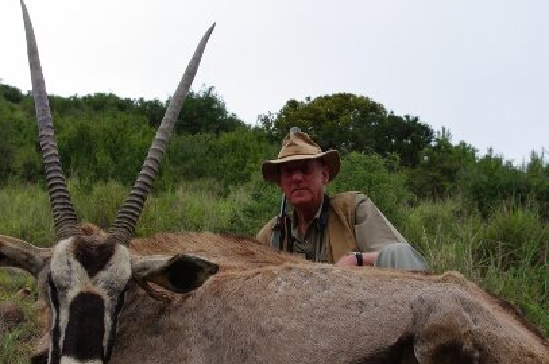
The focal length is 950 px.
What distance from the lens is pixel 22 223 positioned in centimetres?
1187

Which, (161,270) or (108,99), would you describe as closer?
(161,270)

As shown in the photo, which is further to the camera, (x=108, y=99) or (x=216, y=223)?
(x=108, y=99)

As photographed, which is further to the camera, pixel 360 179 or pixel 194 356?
pixel 360 179

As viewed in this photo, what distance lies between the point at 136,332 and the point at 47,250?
69 centimetres

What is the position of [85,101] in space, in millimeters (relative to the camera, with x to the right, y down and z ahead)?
(-6791, -2879, 34409)

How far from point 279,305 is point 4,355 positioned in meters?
2.30

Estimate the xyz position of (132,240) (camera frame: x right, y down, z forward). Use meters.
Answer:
(-0.87, 0.36, 5.83)

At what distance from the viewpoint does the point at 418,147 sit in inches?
718

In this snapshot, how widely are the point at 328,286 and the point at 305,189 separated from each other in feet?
7.49

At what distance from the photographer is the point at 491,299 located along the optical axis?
5.48 metres

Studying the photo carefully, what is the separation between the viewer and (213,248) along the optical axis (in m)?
6.00

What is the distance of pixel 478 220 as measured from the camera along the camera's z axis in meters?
10.7

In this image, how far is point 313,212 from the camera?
24.7 ft

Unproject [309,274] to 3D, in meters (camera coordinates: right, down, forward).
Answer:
(0.19, 0.51, 5.23)

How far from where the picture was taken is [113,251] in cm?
507

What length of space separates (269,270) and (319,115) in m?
16.2

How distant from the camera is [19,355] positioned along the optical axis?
6.52m

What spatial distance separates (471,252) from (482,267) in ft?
0.81

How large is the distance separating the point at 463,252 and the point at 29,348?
4.24 meters

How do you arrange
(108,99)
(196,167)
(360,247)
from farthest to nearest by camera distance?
1. (108,99)
2. (196,167)
3. (360,247)

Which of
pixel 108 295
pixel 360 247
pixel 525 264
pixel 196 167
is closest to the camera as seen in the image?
pixel 108 295

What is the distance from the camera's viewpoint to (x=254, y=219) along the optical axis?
9.98 meters
